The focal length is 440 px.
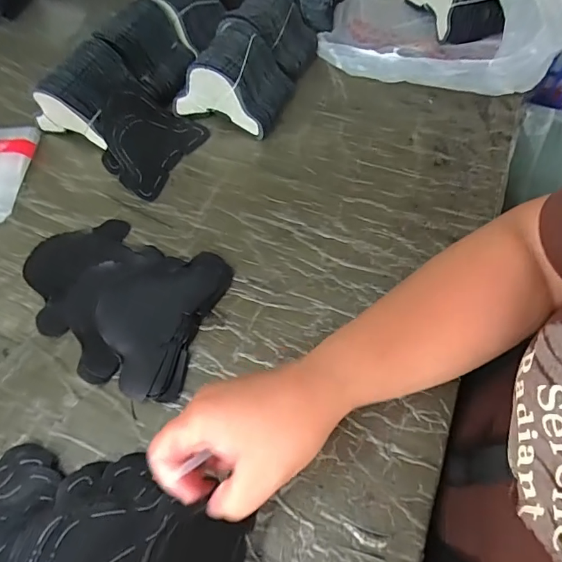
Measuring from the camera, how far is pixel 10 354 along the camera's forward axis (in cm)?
41.5

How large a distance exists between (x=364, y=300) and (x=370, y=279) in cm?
2.4

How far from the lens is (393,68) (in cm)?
56.8

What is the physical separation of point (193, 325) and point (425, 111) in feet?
1.34

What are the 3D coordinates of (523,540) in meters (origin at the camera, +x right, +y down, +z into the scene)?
(0.130, 0.139, 0.250)

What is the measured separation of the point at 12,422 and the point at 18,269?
16.2cm

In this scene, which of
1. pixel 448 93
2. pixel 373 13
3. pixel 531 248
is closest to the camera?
pixel 531 248

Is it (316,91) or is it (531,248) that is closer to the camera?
(531,248)

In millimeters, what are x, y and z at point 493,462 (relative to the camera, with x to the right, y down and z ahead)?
(151, 128, 326)

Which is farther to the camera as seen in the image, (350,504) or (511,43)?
(511,43)

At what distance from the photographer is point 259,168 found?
52.5cm

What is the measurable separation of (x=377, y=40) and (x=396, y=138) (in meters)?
0.20

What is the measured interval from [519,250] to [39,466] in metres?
0.40

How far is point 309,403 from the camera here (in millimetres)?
264

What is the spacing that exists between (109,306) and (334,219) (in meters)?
0.25

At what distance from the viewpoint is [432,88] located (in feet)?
1.91

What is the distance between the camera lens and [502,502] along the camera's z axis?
0.30m

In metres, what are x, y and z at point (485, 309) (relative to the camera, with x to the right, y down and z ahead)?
(0.144, 0.020, 0.316)

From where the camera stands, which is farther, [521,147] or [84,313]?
[521,147]

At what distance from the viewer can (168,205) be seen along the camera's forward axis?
19.99 inches

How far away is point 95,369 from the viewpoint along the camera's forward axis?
1.300 ft

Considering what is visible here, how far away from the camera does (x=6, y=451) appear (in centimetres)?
36.2

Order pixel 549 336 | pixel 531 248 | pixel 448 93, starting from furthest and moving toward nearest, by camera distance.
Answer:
pixel 448 93
pixel 531 248
pixel 549 336
